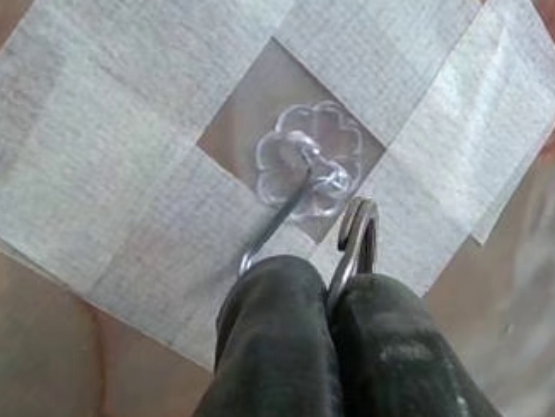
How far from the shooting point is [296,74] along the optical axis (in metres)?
0.12

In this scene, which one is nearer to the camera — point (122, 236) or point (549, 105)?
point (122, 236)

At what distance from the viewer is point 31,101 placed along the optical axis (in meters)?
0.10

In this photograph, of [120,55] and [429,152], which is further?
[429,152]

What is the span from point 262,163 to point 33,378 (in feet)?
0.18

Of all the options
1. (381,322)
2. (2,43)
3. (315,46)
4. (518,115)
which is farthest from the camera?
(518,115)

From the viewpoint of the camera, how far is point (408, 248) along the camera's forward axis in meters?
0.15

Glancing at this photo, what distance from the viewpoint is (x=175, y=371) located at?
5.15 inches

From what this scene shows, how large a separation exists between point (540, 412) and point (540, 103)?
0.09 metres

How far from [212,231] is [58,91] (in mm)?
37

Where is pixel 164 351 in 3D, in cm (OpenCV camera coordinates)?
(-2.1, 2.7, 12.8)

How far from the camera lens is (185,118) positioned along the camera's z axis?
0.12 meters

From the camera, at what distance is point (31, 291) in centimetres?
11.2

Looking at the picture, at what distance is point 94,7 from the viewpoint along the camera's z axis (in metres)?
0.10

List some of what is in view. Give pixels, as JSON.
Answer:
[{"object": "clear taped hook", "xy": [296, 187]}, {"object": "key ring", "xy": [352, 229]}]

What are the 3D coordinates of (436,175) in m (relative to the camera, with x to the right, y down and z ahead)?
(0.033, -0.007, 0.144)

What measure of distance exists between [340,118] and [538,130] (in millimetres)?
51

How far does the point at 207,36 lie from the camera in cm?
11.3
